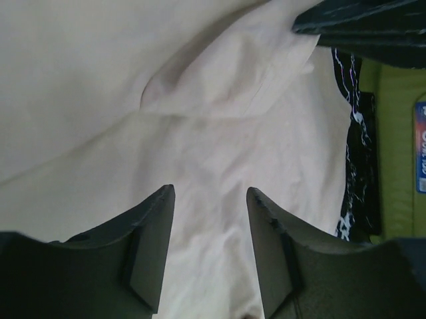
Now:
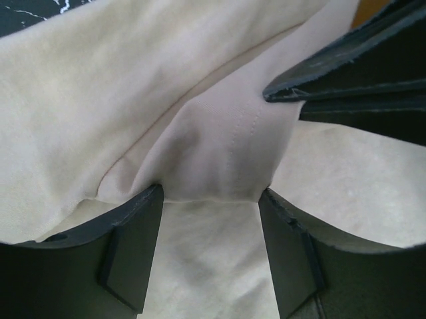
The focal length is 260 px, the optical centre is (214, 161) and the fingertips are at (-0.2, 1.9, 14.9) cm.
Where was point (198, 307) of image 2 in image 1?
[205, 199]
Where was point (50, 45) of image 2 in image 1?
out of view
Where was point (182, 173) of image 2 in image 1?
[207, 93]
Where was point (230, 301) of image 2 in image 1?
[221, 196]
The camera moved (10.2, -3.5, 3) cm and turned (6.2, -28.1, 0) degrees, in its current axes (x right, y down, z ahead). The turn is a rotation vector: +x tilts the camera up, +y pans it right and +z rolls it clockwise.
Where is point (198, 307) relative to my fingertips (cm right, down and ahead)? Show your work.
Same point in image 1: (205, 199)
Lens distortion: small
Corrected for the turn = (205, 199) rotated by (-6.2, 28.1, 0) degrees = (343, 235)
Shift in x = 343 - 198 = 145 px
Pixels from centre = 343 - 214 = 129 px
Depth = (focal length · move right - pixels from centre · move ahead) / shift = (260 · 10.2 - 129 · 3) / 145 = (2652 - 387) / 145 = 2265 / 145 = 15.6 cm
Right of the camera = (x - centre x) · depth / focal length = (198 - 214) · 15.6 / 260 = -1.0 cm
Down from the camera = (y - centre y) · depth / focal length = (307 - 161) · 15.6 / 260 = 8.8 cm
Offset = (right, down, depth) - fingertips = (-1.0, 8.8, 15.6) - (-0.2, 1.9, 14.9) = (-0.8, 6.9, 0.7) cm
Between the fingers? no
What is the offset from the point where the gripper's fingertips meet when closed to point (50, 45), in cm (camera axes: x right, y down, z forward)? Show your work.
Same point in image 1: out of view, so can't triangulate
Estimated depth ≈ 15.0 cm
Right of the camera = (x - centre x) · depth / focal length = (50 - 214) · 15.0 / 260 = -9.5 cm
Down from the camera = (y - centre y) · depth / focal length = (45 - 161) · 15.0 / 260 = -6.7 cm
Offset = (right, down, depth) - fingertips = (-9.5, -6.7, 15.0) - (-0.2, 1.9, 14.9) = (-9.3, -8.6, 0.1) cm
Between the fingers? no
